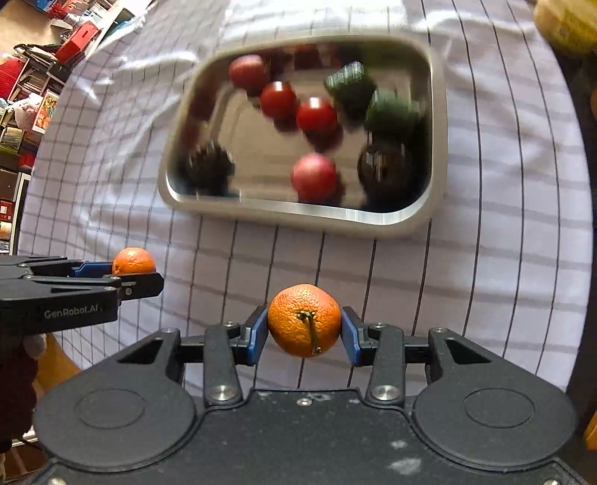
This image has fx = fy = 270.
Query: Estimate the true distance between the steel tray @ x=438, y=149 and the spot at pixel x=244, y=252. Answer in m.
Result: Estimated: 0.180 m.
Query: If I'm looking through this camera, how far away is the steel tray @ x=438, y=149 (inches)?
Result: Close to 6.8 in.
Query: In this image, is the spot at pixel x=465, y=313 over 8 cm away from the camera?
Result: Yes
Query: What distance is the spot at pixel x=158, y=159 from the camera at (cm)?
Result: Close to 29.4 cm.
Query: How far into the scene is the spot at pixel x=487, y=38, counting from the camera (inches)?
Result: Close to 7.3 in.
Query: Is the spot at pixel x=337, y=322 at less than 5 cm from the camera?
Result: No
